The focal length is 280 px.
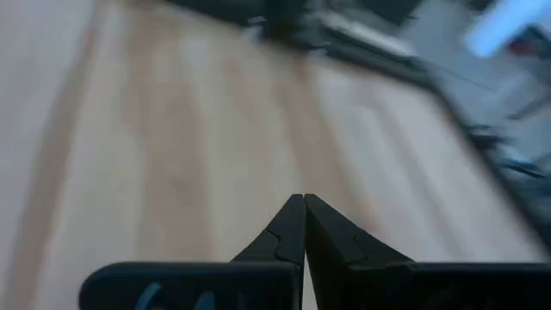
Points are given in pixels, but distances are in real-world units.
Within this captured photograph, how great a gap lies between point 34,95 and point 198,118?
0.106 m

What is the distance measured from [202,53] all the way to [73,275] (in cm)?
22.2

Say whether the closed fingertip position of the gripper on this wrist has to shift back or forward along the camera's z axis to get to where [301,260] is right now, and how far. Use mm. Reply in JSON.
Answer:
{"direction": "back", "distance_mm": 50}

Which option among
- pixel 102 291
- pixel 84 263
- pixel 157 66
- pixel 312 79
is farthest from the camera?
pixel 312 79

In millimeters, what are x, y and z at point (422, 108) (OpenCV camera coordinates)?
(241, -79, 462)

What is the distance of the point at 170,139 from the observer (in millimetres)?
208

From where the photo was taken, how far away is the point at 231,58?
0.302 metres

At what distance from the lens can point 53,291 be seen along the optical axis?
130 millimetres

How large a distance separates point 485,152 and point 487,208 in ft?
0.514

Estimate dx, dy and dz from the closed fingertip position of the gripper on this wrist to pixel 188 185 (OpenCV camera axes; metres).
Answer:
(-0.070, 0.001, 0.081)

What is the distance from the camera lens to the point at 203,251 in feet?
0.530

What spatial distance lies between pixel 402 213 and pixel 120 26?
12.76 inches

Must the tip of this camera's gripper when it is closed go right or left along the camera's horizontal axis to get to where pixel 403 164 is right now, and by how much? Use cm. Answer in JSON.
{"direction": "right", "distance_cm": 14.1}

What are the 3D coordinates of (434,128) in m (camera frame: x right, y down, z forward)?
(0.248, -0.044, 0.439)

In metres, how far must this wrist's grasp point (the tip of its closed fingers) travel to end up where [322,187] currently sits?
0.145

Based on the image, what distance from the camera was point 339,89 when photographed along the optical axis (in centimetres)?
37.0

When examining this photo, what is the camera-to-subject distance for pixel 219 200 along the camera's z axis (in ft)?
0.628

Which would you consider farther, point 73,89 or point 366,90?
point 366,90

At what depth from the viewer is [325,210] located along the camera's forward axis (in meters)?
0.088

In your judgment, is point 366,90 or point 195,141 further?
point 366,90

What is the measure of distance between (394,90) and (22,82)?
1.486ft

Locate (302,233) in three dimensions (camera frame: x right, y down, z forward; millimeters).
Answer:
(7, 20, 72)

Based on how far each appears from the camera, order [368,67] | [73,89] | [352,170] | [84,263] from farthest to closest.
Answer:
[368,67] > [352,170] > [73,89] > [84,263]

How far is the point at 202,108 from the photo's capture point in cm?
24.1

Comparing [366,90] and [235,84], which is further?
[366,90]

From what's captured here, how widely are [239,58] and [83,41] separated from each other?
0.144 metres

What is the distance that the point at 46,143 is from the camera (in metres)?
0.167
